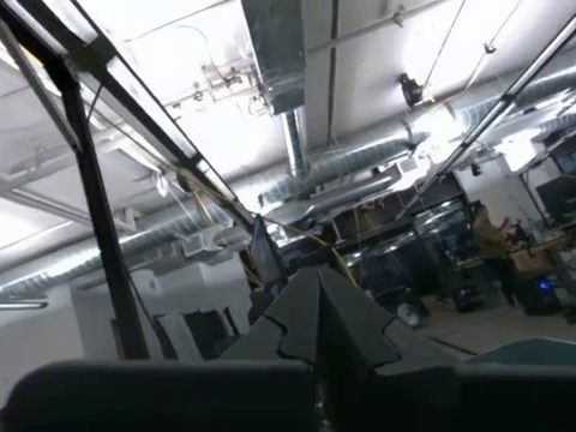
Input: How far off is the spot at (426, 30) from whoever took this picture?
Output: I'd say 338.1 cm.
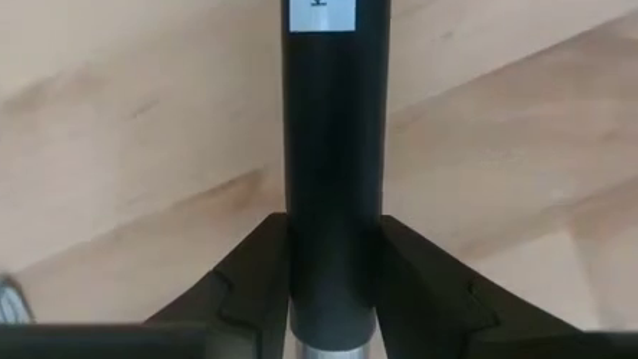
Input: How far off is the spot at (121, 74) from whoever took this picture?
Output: I'd say 12.3 cm.
